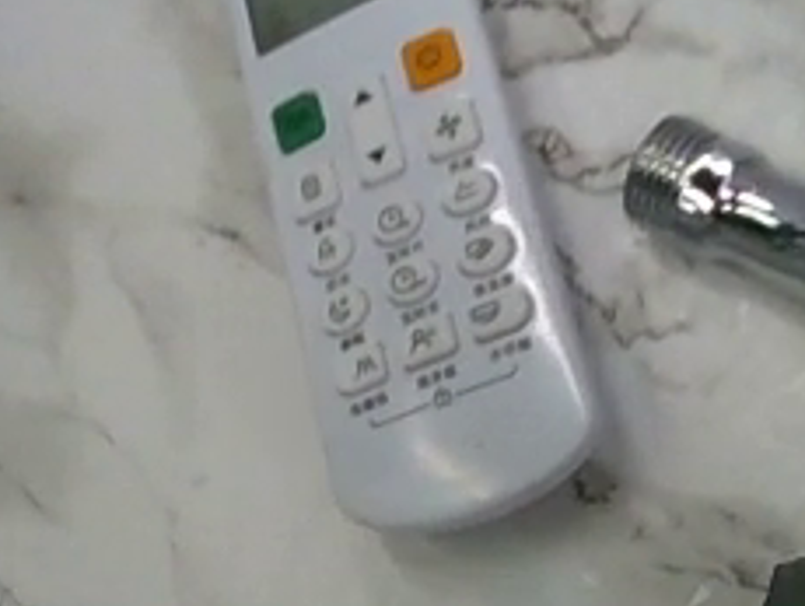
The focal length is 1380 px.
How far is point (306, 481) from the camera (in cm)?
24.9
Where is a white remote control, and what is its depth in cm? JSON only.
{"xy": [449, 390], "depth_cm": 21.9}
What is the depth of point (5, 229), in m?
0.289
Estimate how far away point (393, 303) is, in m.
0.225
